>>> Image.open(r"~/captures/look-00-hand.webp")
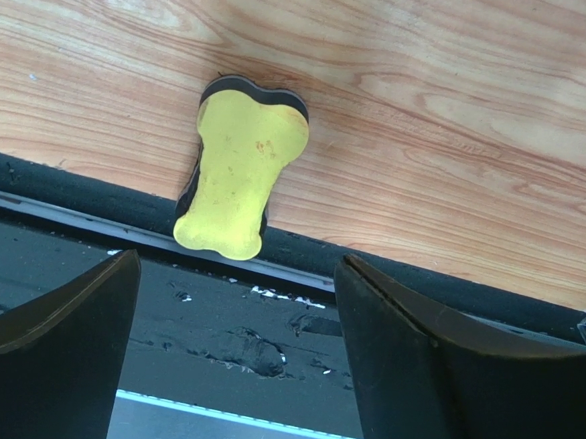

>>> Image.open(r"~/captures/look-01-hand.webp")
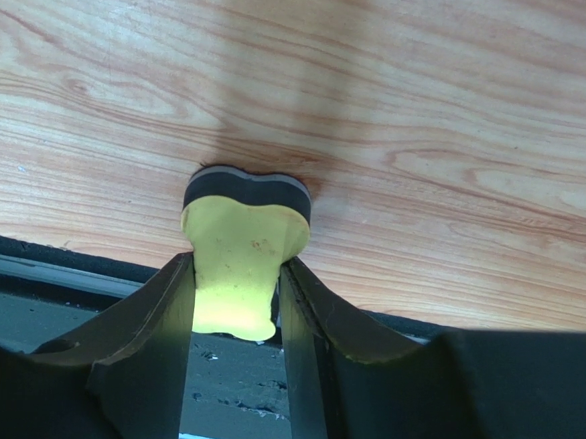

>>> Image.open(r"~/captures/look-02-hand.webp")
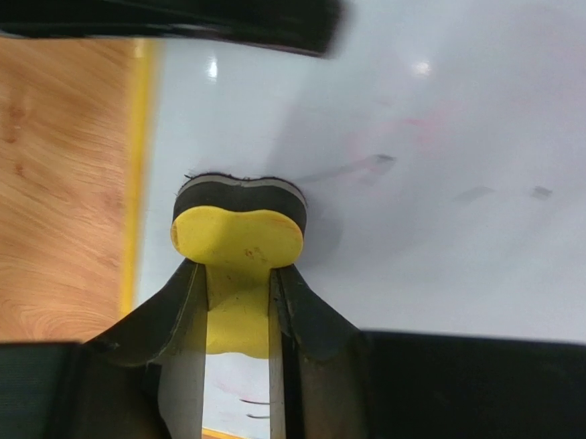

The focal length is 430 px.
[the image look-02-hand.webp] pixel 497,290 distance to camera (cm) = 16.7
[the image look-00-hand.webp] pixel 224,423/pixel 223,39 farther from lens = pixel 224,423
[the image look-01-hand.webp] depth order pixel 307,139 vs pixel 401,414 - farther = pixel 307,139
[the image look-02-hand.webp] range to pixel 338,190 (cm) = 13.8
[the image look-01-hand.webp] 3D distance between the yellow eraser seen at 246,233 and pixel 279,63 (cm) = 4.6
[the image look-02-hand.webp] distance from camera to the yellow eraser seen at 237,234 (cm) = 12.0
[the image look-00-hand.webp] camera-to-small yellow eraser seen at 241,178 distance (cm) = 15.8
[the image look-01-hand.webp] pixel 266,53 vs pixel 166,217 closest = pixel 266,53
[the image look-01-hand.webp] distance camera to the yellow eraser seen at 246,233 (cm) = 12.0
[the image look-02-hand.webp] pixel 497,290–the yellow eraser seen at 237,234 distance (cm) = 10.3
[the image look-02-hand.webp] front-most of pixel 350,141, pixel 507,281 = pixel 350,141
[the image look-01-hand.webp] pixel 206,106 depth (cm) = 11.8
